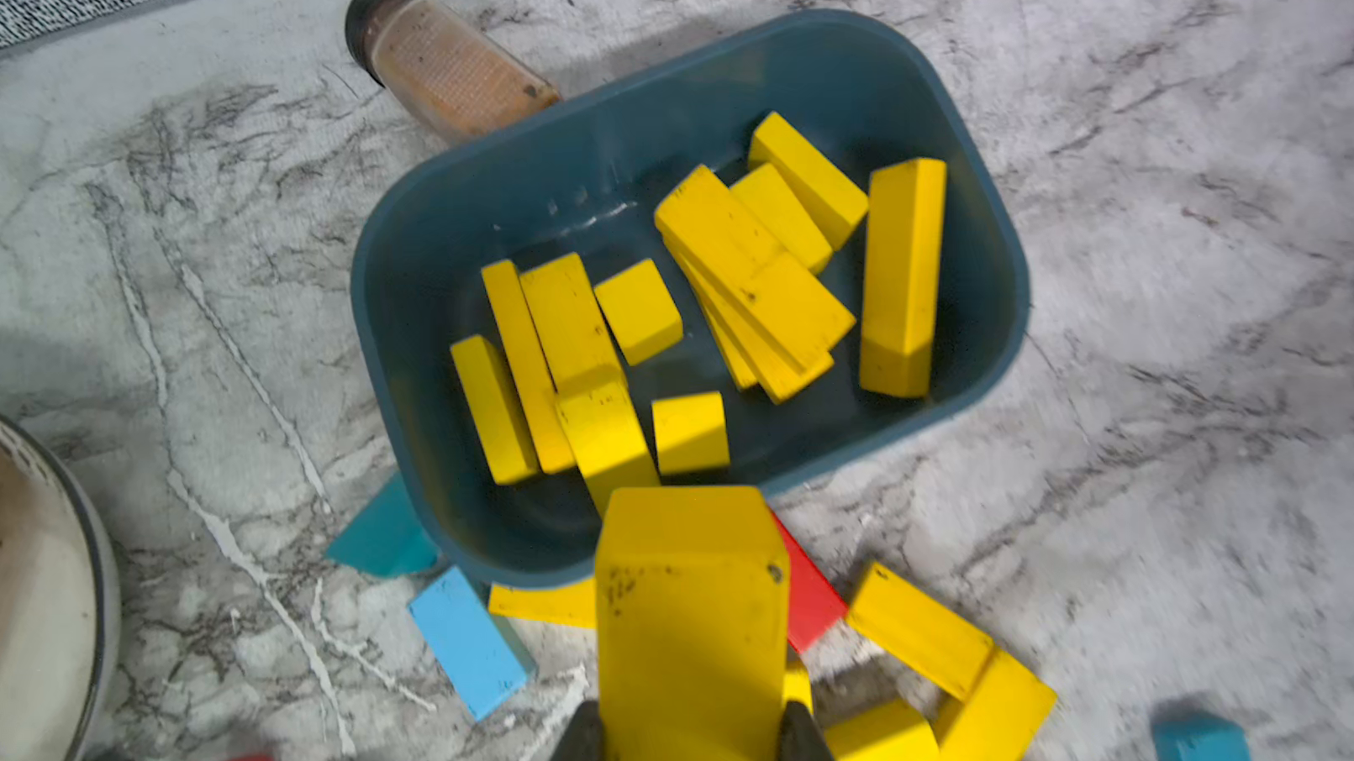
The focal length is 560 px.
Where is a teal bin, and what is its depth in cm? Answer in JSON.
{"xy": [558, 186], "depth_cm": 25.4}
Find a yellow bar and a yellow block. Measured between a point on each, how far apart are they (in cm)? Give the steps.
Yellow bar: at (486, 380), depth ~ 23.5 cm
Yellow block: at (692, 569), depth ~ 7.8 cm
Gap in the image plane ~ 8.8 cm
Depth gap = 23.5 - 7.8 = 15.7 cm
Straight-line distance = sqrt(gap in the image plane**2 + depth gap**2) = sqrt(8.8**2 + 15.7**2) = 18.0 cm
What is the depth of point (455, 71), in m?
0.241
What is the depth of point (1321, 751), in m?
0.241
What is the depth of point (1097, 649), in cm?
24.7
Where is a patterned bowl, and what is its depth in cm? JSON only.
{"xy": [37, 638], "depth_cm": 24.6}
